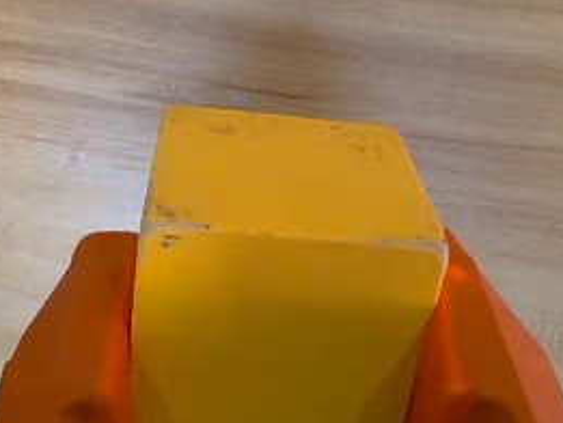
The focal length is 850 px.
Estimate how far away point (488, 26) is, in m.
0.233
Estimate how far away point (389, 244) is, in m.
0.117
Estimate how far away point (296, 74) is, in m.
0.239
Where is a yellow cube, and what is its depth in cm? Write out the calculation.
Location: (292, 264)
Opposite edges: (135, 274), (434, 303)
Size in the image = √((434 − 135)² + (303 − 274)²) = 300 px
True size ≈ 4.3 cm
Depth = focal length × true size / size in the image = 850 × 4.3 / 300 = 12.2 cm
